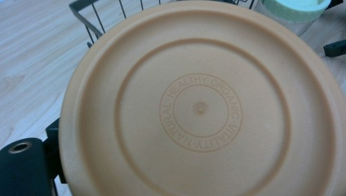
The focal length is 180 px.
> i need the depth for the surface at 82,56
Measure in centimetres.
Depth: 26.4 centimetres.
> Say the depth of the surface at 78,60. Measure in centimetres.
26.1 centimetres.
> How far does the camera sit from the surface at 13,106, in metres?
Close to 0.226 metres.
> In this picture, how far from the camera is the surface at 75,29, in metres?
0.288 metres or so.
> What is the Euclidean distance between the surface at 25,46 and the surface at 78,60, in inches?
Roughly 3.6 inches.
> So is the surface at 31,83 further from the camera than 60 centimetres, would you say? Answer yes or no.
no
